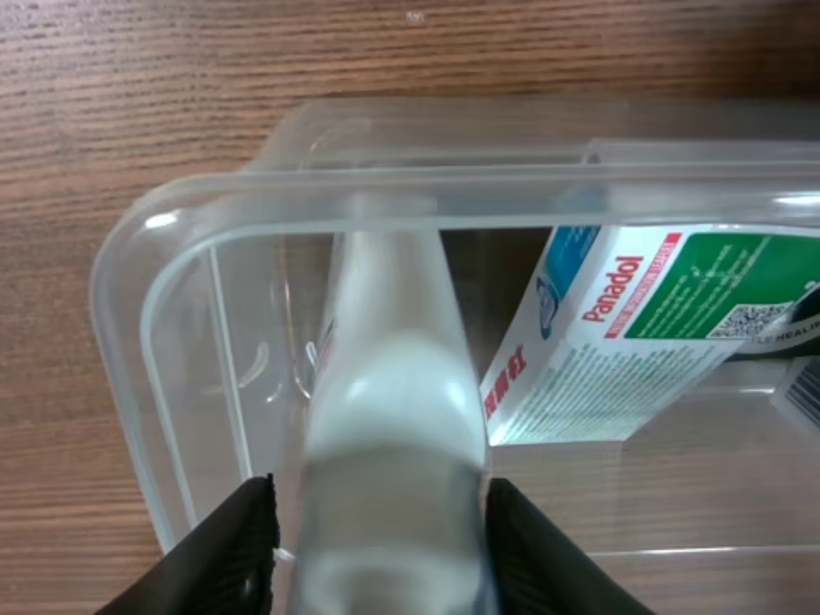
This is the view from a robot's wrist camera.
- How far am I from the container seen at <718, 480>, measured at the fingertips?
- 22.5 centimeters
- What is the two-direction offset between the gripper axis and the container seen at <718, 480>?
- 15.4 centimeters right / 11.0 centimeters down
